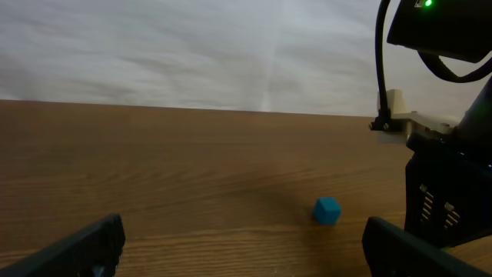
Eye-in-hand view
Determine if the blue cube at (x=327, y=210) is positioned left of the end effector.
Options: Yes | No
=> No
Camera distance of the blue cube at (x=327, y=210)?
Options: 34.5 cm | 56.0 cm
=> 34.5 cm
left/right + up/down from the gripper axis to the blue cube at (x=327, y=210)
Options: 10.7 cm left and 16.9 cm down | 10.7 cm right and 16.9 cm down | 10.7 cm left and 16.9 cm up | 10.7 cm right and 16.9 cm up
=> 10.7 cm right and 16.9 cm down
